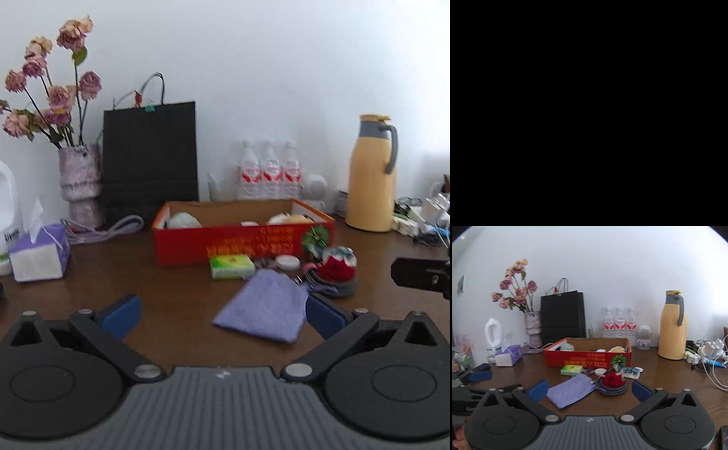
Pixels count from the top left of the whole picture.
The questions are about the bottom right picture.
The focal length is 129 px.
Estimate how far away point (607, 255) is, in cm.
61.6
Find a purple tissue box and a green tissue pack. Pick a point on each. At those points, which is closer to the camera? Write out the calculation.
Purple tissue box: at (508, 355), depth ≈ 49.0 cm
Green tissue pack: at (571, 369), depth ≈ 42.5 cm
Depths: 42.5 < 49.0
Closer: green tissue pack
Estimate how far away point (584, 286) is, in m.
0.709
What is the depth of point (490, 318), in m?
0.510
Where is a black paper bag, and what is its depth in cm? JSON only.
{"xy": [562, 315], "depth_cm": 68.1}
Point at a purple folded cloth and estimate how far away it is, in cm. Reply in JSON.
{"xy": [571, 390], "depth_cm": 32.8}
